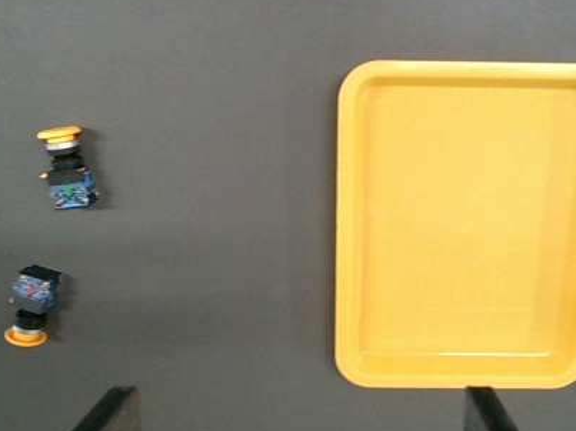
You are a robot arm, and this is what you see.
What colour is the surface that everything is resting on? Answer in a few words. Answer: Dark grey
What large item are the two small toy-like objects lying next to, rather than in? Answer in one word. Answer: Tray
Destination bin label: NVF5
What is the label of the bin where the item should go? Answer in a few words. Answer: NVF5
what is distance of the yellow tray seen at (476, 224) to the camera
I need it in meters. Tell me briefly. Answer: The yellow tray seen at (476, 224) sits about 0.553m away.
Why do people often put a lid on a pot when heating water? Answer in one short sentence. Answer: A lid traps heat so the water boils faster.
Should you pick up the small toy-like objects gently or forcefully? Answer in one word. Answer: Gently
